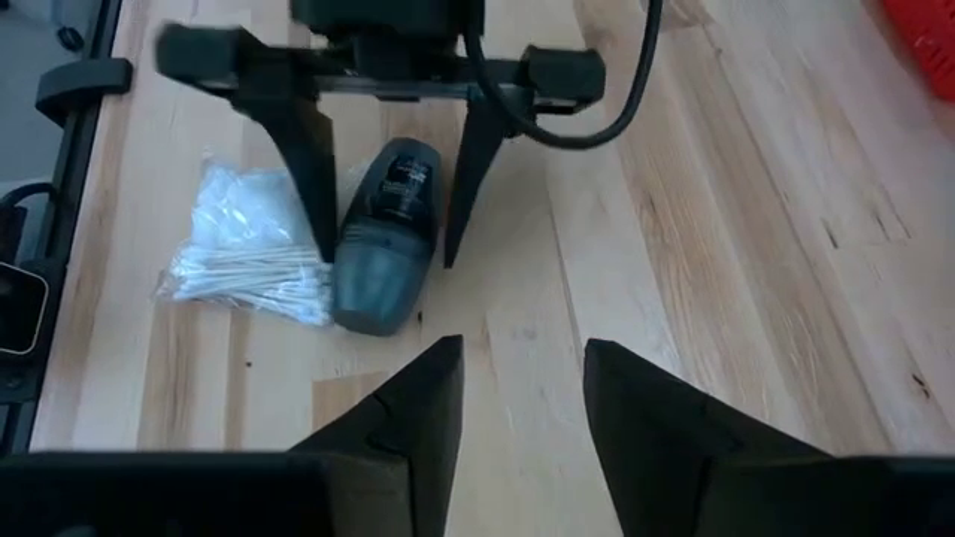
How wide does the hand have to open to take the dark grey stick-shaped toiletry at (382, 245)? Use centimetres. 4.5 cm
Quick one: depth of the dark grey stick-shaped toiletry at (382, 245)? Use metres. 0.217 m
